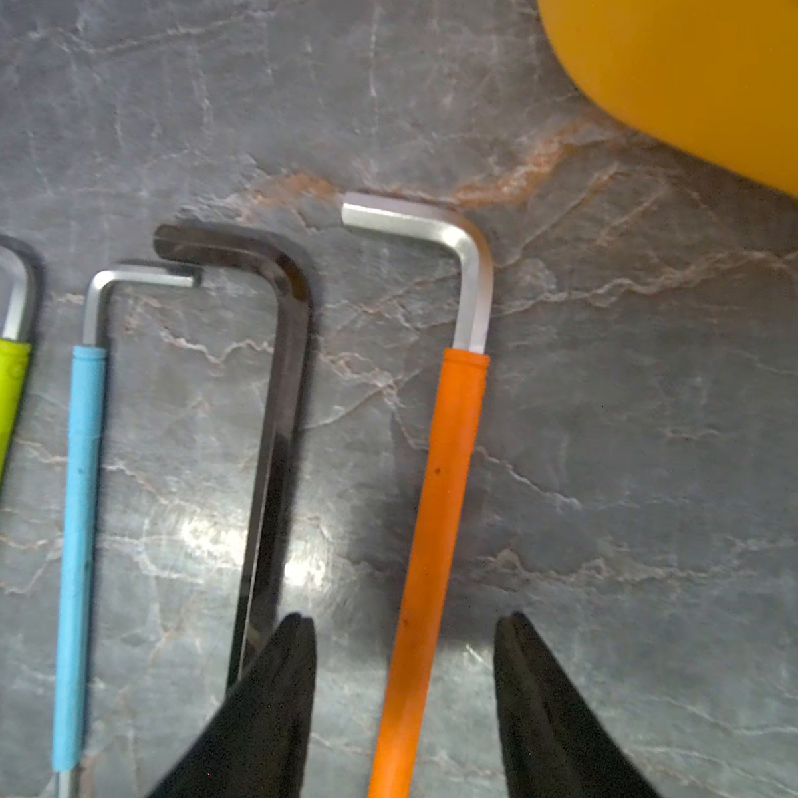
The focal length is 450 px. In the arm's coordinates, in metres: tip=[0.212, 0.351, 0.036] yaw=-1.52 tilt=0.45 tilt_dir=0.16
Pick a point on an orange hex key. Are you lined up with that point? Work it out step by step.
Orange hex key: at (381, 214)
Spot straight below the gripper: (402, 607)
Offset right in the picture ≈ -0.005 m
Offset up in the picture ≈ 0.092 m
Picture right, in the arm's axes = (cos(yaw), sin(yaw)) = (cos(-1.52), sin(-1.52)) = (0.051, -0.999)
Picture up, in the arm's axes = (-sin(yaw), cos(yaw)) = (0.999, 0.051)
Move = offset right × picture right + offset up × picture up = -0.005 × (0.051, -0.999) + 0.092 × (0.999, 0.051) = (0.092, 0.010) m
Target = tip + move = (0.212, 0.351) + (0.092, 0.010) = (0.304, 0.361) m
Length of the move = √(0.092² + 0.010²) = 0.093 m
Lined up (within 0.02 m)? 0.093 ≥ 0.02, so no
